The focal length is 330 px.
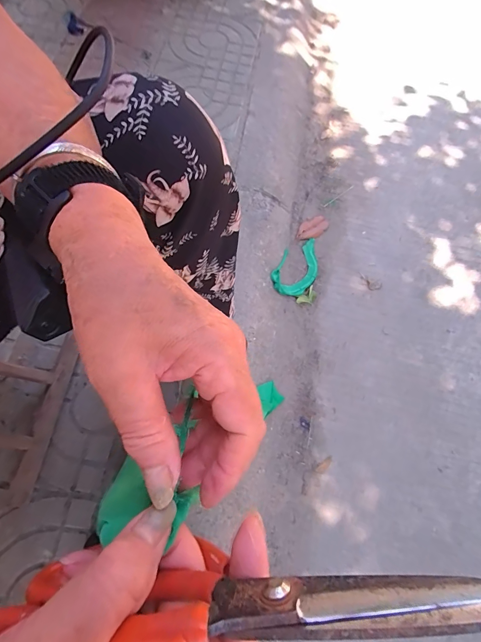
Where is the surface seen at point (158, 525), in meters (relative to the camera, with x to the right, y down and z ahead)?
(-0.035, 0.090, 0.151)

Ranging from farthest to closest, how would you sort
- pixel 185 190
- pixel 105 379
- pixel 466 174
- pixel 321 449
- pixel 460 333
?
1. pixel 466 174
2. pixel 460 333
3. pixel 321 449
4. pixel 185 190
5. pixel 105 379

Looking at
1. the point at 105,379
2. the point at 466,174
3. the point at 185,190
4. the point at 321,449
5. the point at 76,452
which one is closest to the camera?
the point at 105,379

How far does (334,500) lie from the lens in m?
0.66

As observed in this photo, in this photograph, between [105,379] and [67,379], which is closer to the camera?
[105,379]

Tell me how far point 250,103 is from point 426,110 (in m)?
0.59

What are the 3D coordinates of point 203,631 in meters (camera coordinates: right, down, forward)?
(-0.012, 0.108, 0.120)

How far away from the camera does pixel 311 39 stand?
3.484 feet

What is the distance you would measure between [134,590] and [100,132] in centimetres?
27.8

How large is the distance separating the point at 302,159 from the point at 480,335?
2.228 ft

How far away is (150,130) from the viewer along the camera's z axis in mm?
244

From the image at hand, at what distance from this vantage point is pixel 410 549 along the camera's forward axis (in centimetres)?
65.5

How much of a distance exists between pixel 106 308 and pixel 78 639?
4.52 inches

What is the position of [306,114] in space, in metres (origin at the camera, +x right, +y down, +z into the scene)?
(0.214, -0.657, 0.994)

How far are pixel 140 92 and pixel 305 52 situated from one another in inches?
43.38

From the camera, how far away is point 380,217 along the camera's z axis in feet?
2.90

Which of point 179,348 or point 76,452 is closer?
point 179,348

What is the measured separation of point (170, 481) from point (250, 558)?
0.05 metres

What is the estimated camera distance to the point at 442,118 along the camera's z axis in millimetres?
981

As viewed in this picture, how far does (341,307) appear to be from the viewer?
80.9cm

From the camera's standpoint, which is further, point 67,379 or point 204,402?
point 67,379

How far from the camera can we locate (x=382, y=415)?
71.5cm

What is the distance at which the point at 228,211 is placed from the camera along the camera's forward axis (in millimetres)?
333
